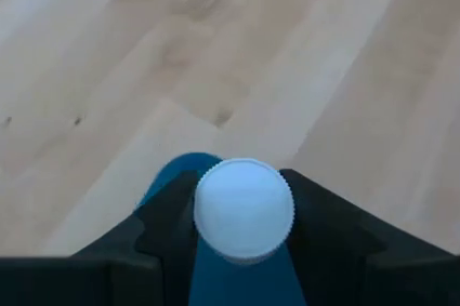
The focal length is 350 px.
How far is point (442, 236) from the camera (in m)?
0.19
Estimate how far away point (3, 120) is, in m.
0.24
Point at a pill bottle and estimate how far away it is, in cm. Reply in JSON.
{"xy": [242, 209], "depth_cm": 8.6}
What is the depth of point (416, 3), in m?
0.26
